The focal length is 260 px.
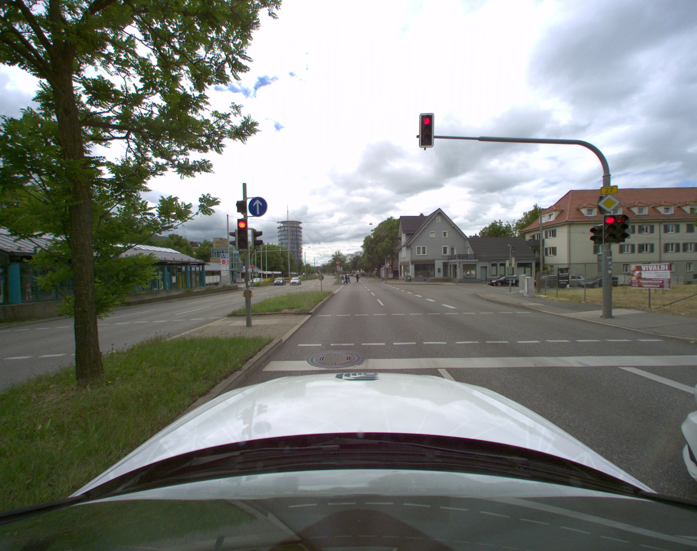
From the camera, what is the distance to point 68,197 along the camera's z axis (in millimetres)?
3004

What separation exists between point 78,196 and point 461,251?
4579 centimetres

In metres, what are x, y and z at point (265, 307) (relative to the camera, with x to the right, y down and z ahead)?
(-3.66, 1.37, 10.85)

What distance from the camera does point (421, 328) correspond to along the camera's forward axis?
7439mm

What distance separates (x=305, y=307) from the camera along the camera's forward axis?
34.3ft

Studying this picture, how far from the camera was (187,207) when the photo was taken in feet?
13.3

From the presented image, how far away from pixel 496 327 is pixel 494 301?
291 inches

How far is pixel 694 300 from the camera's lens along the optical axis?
10005 millimetres

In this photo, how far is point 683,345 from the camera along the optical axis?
5431 mm

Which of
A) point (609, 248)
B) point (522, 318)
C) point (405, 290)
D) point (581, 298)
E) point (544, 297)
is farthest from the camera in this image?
point (609, 248)

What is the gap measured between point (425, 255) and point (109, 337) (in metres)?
41.2

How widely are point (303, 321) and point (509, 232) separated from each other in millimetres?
51407

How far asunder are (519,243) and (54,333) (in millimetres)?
49592

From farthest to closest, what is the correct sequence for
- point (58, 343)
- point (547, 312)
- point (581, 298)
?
point (581, 298) > point (547, 312) > point (58, 343)

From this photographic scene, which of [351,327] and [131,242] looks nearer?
[131,242]

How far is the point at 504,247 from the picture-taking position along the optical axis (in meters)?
41.1

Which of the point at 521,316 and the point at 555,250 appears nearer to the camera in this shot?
the point at 521,316

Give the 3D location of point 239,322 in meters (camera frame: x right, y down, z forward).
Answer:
(-3.71, 1.58, 8.51)

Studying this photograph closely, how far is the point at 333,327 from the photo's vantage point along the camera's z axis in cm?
764

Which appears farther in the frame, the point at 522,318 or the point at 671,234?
the point at 671,234

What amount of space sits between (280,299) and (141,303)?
41.0 feet

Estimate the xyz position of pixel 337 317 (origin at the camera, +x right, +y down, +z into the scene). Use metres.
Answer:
(-0.57, 1.54, 9.38)

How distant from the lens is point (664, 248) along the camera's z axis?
39525 mm
